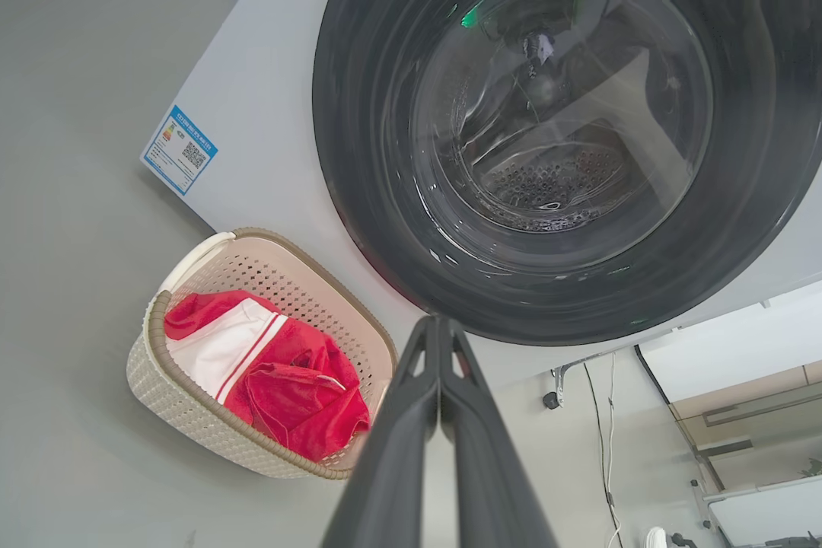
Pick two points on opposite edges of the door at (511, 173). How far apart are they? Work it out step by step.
Real size: about 44.4 cm
Edges: (323, 173), (816, 173)
Size in pixels = 816 - 323 = 493 px
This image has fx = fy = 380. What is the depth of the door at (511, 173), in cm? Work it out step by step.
Depth = focal length * real size / size in pixels = 380 * 44.4 / 493 = 34.2 cm
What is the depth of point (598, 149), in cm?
39.3
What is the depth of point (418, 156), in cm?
41.6
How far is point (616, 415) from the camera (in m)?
1.90
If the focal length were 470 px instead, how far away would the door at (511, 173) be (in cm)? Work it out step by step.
Depth = focal length * real size / size in pixels = 470 * 44.4 / 493 = 42.3 cm
